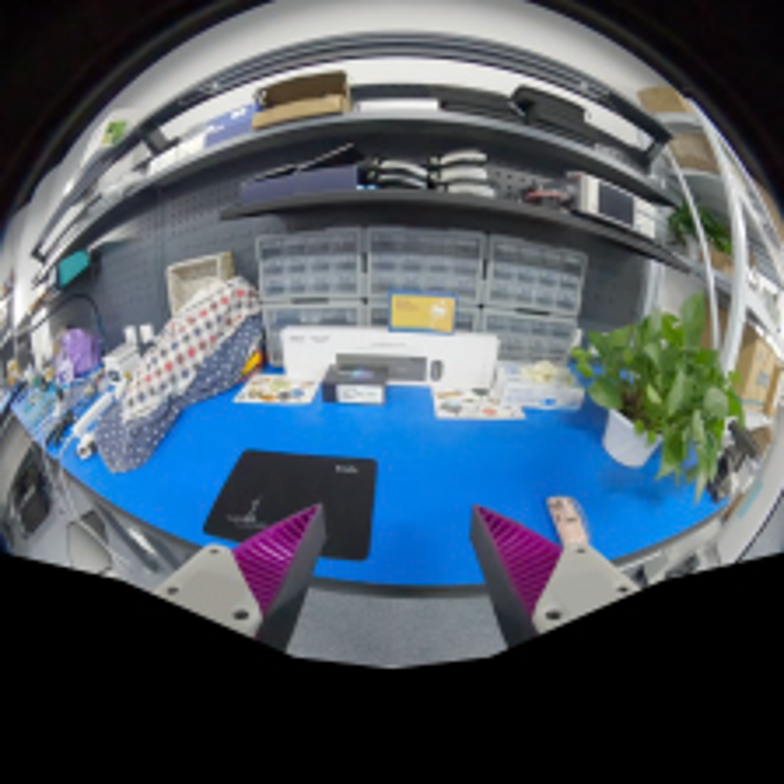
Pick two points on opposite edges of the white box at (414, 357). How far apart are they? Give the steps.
Physical size ~ 53.0 cm
Opposite edges: (284, 351), (494, 361)
Apparent size = sqrt((494 - 284)**2 + (361 - 351)**2) = 210 px
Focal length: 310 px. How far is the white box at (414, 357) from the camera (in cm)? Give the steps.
Depth = focal length * physical size / apparent size = 310 * 53.0 / 210 = 78.2 cm
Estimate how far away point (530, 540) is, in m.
0.108
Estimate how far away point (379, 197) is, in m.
0.495
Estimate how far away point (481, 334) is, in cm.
73.7
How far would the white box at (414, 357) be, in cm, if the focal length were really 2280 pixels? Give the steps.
Depth = focal length * physical size / apparent size = 2280 * 53.0 / 210 = 575.4 cm
